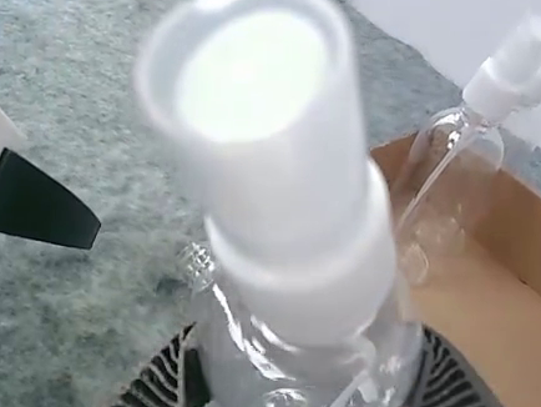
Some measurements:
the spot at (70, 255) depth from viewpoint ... 11 inches
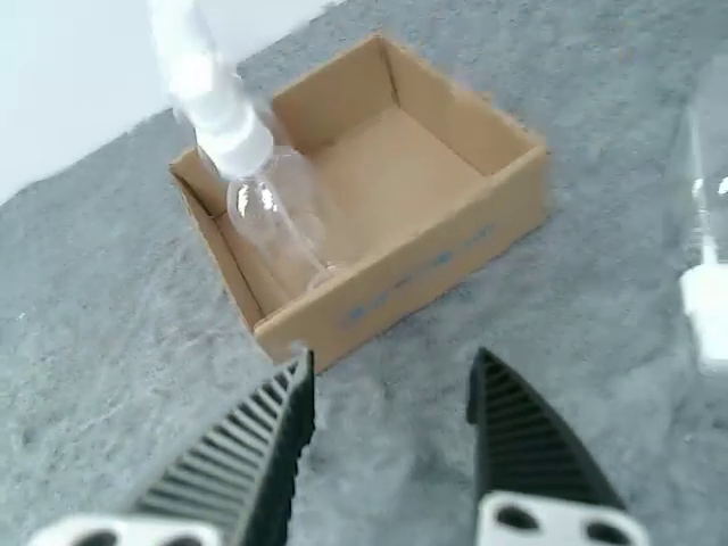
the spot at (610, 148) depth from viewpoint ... 11 inches
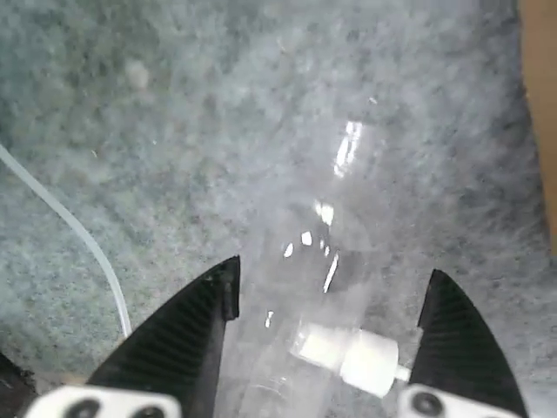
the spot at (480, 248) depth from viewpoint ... 6 inches
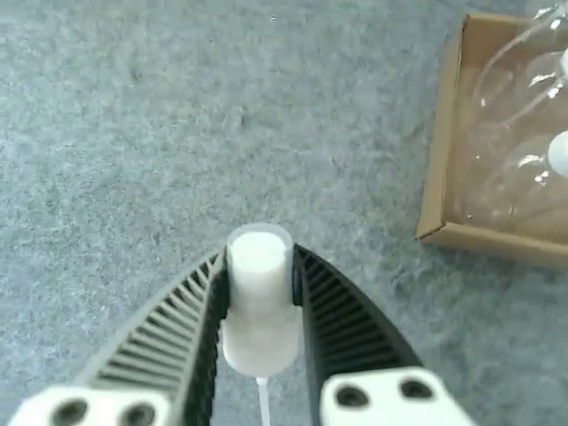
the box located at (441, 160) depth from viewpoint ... 10 inches
